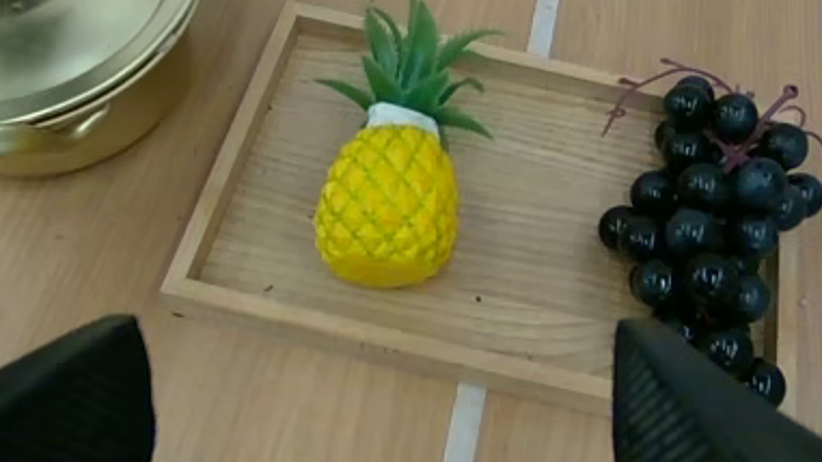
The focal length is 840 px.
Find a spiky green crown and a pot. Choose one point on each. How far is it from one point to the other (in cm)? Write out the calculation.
Spiky green crown: at (411, 61), depth ~ 36.9 cm
Pot: at (50, 68), depth ~ 33.5 cm
Offset across the image ~ 14.2 cm
Depth offset = 36.9 - 33.5 = 3.4 cm
Distance = sqrt(offset across the image**2 + depth offset**2) = sqrt(14.2**2 + 3.4**2) = 14.6 cm
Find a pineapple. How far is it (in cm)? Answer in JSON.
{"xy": [387, 208], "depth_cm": 32.3}
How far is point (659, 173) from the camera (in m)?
0.374
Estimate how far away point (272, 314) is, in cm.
34.0
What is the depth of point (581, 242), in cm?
38.5
